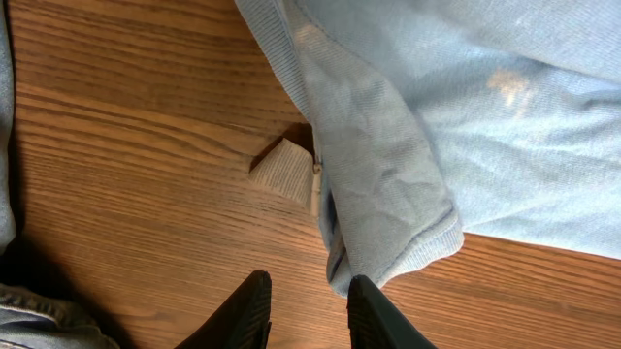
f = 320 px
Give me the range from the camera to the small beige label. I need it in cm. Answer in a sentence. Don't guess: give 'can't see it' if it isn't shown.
The camera is 15.9 centimeters from the small beige label.
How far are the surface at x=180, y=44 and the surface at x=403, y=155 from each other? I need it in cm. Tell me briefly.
Approximately 10.9 centimeters.
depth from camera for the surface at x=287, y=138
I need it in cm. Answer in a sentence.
It's 15.3 centimeters away.
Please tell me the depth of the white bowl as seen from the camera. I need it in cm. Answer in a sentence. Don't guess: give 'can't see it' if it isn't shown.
can't see it
